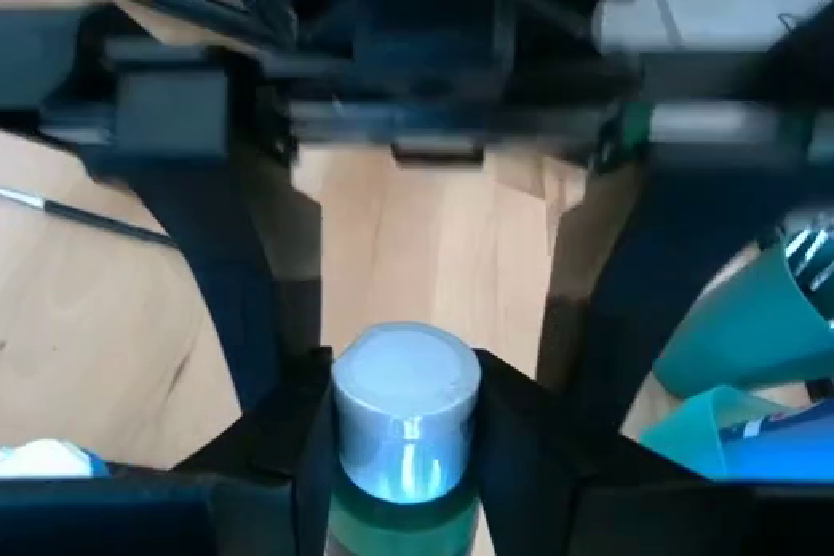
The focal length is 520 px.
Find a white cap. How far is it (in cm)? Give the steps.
Position in the image: (406, 369)
Edge pixels: (406, 323), (406, 502)
Apparent size = 502 − 323 = 179 px
Real size ≈ 3.1 cm
Distance = focal length × real size ÷ apparent size = 520 × 3.1 ÷ 179 = 9.0 cm
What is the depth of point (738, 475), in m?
0.291
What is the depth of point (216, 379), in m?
0.279
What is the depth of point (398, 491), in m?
0.088
